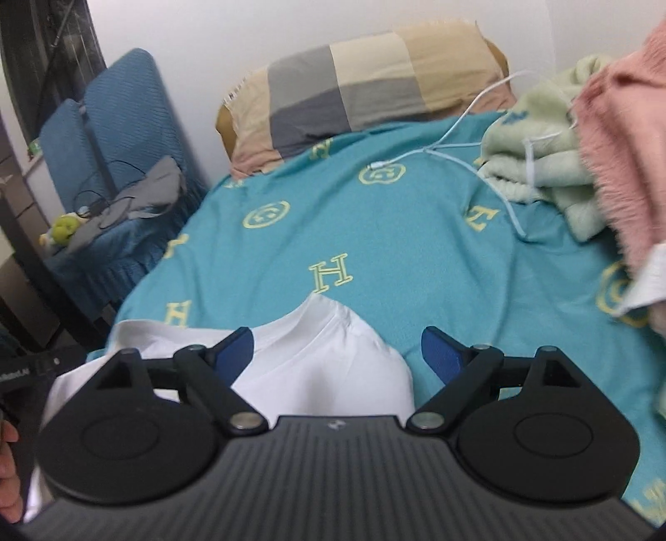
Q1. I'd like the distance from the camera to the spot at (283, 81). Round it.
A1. 0.65 m

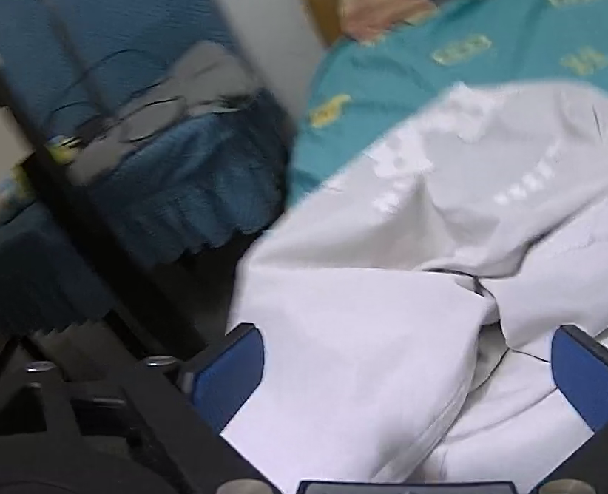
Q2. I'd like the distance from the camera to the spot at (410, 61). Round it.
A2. 0.69 m

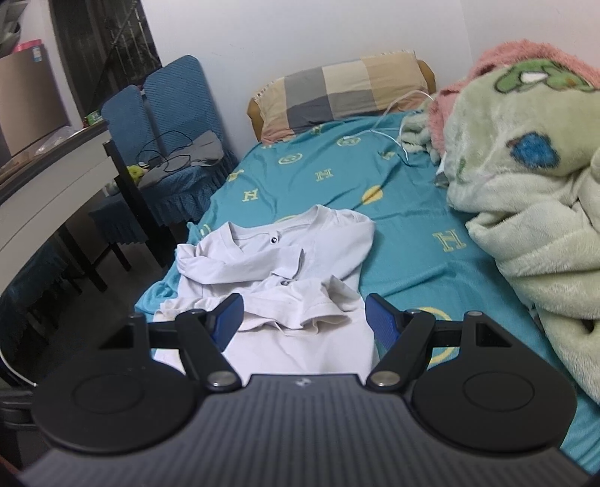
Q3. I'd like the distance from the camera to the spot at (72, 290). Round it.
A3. 1.42 m

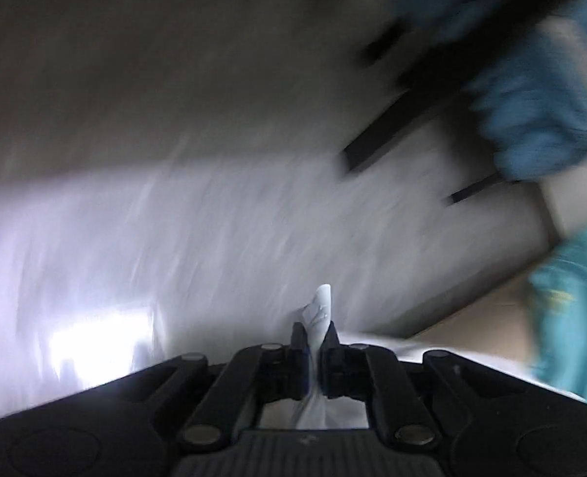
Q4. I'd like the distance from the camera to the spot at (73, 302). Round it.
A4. 0.45 m

